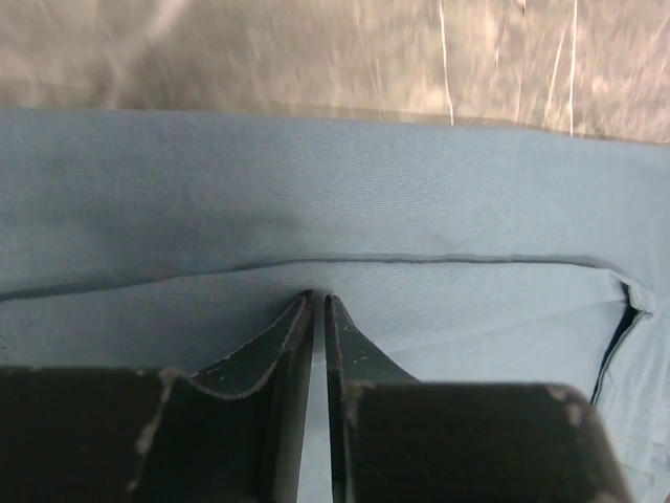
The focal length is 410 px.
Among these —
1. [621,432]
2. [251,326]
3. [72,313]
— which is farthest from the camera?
[621,432]

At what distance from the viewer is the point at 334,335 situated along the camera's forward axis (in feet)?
0.338

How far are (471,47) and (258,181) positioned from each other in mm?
115

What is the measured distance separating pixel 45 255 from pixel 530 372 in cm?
25.9

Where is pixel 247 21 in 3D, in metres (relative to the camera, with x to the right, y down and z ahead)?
(-0.026, -0.070, 0.122)

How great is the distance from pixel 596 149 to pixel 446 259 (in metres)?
0.131

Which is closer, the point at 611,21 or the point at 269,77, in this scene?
the point at 269,77

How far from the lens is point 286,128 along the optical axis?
0.441 feet

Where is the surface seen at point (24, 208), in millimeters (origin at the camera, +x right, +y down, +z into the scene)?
(-77, -12, 101)

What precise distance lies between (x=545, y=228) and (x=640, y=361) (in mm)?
199

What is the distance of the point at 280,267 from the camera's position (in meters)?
0.144

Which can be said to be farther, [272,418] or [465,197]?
[465,197]

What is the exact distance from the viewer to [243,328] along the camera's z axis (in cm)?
14.0

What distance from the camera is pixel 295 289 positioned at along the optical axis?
14.9 cm

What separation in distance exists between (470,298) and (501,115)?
8.9 centimetres

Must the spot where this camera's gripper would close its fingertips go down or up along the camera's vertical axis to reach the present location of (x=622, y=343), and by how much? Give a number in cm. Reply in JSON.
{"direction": "down", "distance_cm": 5.0}

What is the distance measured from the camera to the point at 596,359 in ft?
0.981

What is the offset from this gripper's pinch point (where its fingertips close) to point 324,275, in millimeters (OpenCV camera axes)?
(2, -10, 6)

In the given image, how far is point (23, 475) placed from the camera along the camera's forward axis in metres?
0.029

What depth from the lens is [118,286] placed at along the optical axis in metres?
0.120

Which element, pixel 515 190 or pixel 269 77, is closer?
pixel 269 77

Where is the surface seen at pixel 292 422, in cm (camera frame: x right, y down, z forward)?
(-1.1, 4.3, 10.5)

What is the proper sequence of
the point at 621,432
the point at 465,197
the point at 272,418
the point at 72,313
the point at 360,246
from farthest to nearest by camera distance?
the point at 621,432, the point at 465,197, the point at 360,246, the point at 72,313, the point at 272,418

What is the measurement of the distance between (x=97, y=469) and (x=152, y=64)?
111 mm

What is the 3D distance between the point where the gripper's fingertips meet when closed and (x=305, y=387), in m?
0.030

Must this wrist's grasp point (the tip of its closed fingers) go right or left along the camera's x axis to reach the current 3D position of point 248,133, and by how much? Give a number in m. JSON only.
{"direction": "left", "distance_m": 0.021}

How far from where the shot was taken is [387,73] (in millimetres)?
154
